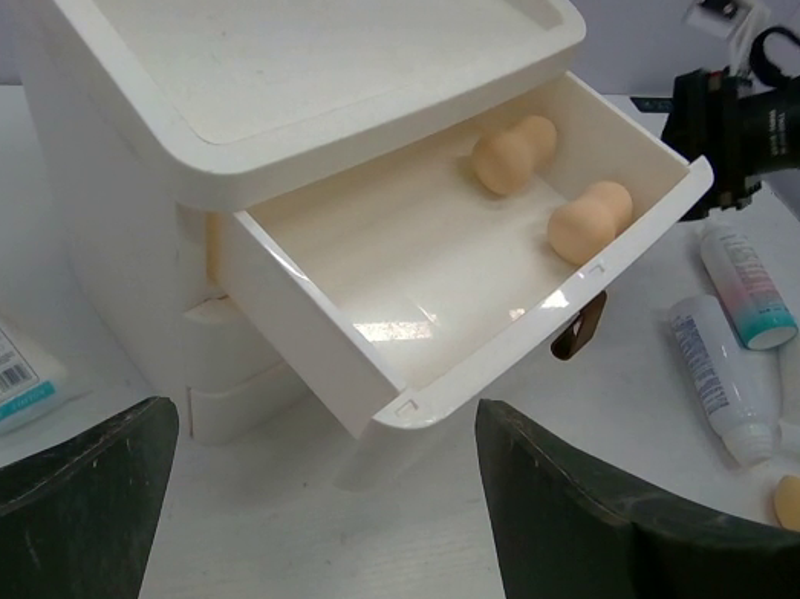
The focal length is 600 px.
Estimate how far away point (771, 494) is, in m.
0.492
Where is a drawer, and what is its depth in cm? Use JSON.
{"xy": [398, 284], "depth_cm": 32.6}
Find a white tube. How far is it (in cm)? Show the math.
Position in the image: (708, 346)
Opposite edges: (688, 300), (757, 461)
Span in pixels = √((757 - 688)² + (461 - 300)²) = 175 px
True span ≈ 15.3 cm
Distance = focal length × true span / span in pixels = 600 × 15.3 / 175 = 52.5 cm
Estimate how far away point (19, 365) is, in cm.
38.7
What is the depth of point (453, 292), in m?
0.332
